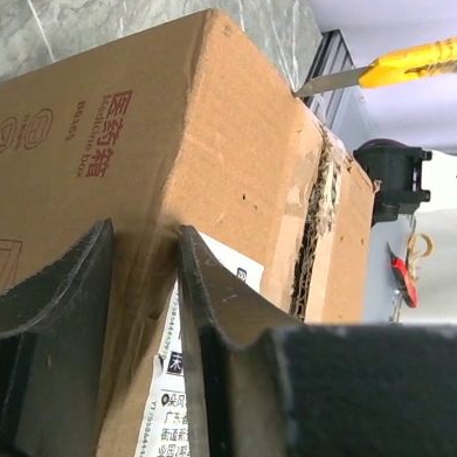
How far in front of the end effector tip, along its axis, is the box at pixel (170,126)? 0.034 m.
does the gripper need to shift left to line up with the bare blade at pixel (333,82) No.
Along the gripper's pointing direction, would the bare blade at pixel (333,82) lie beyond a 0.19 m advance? No.
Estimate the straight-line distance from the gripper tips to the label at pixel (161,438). 0.063 m.
